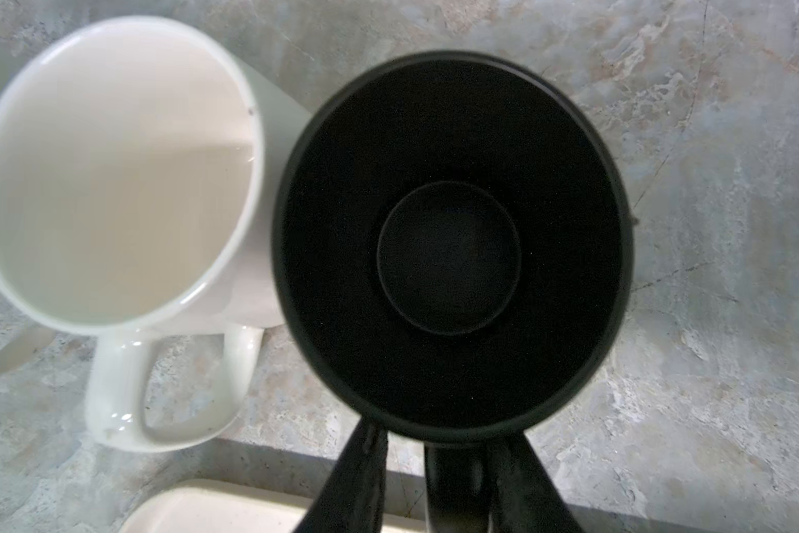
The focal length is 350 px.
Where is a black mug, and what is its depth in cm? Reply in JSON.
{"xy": [453, 237], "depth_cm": 13.4}
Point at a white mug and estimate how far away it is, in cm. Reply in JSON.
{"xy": [139, 138], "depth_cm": 12.5}
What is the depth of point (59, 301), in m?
0.092
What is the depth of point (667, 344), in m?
0.162
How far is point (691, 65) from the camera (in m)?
0.180
